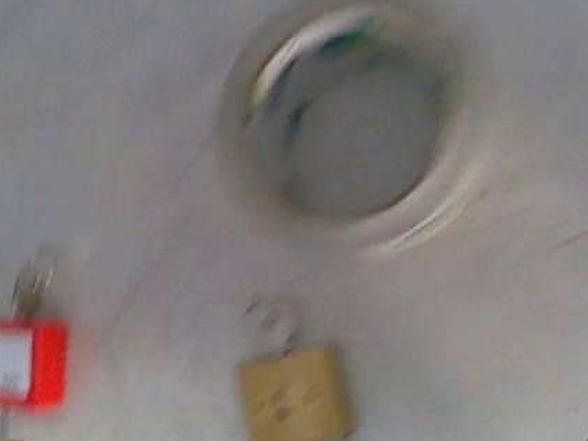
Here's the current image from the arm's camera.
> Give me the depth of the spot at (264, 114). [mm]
approximately 229 millimeters
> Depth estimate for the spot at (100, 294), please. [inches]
approximately 11.4 inches
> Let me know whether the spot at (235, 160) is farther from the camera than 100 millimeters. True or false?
true
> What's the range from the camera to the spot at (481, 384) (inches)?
approximately 8.5 inches
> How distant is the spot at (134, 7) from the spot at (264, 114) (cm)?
approximately 13.3 centimeters
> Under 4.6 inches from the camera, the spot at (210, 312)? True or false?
false
